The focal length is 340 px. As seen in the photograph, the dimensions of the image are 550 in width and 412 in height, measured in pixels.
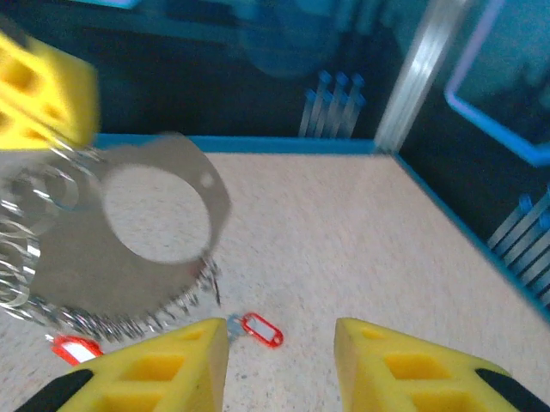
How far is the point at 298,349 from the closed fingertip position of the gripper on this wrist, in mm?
279

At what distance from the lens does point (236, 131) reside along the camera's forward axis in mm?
676

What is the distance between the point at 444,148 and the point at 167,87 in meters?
0.53

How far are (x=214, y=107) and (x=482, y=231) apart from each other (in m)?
0.53

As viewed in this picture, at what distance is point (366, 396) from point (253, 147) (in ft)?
2.01

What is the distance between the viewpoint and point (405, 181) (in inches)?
25.92

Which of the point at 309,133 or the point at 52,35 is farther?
the point at 309,133

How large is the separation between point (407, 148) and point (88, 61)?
635 millimetres

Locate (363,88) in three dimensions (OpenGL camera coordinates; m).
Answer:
(0.178, 0.248, -0.688)

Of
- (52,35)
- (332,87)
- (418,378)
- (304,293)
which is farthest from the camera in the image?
(332,87)

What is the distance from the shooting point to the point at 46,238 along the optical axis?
0.468 ft

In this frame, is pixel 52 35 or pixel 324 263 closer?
pixel 324 263

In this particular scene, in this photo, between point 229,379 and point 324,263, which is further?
point 324,263

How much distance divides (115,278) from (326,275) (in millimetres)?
298

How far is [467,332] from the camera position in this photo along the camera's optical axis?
0.41 meters

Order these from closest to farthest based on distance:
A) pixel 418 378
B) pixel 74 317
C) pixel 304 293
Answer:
pixel 418 378 < pixel 74 317 < pixel 304 293

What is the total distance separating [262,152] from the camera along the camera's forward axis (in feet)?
2.12

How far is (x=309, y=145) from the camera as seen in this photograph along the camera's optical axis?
0.72 m

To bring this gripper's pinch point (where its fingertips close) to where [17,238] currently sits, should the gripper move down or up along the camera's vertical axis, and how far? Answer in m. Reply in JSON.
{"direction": "up", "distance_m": 0.023}

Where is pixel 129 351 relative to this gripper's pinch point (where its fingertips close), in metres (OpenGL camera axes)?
(-0.033, 0.004, 0.021)

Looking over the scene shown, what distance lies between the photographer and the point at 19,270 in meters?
0.14

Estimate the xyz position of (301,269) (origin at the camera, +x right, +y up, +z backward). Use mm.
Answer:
(32, -78, -432)

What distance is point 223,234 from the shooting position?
45.2 centimetres

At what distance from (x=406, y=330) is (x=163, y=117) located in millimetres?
525

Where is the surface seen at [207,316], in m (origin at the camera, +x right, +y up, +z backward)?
(-0.073, -0.114, -0.357)

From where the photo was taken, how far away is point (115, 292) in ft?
0.59

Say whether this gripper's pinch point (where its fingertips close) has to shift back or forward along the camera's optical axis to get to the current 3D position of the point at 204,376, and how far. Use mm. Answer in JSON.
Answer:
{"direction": "back", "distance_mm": 25}
